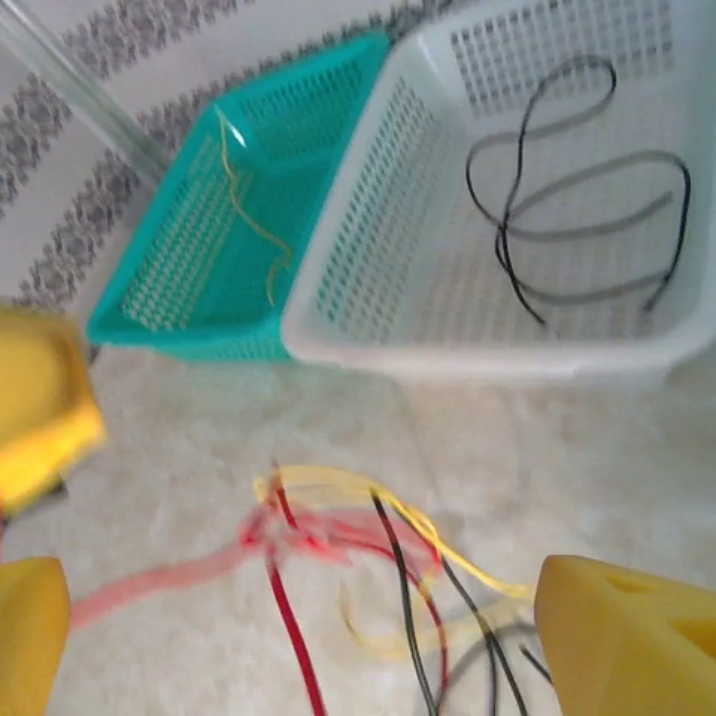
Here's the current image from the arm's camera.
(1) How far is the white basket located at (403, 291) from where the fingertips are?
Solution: 16 in
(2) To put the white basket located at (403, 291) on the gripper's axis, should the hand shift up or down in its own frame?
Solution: down
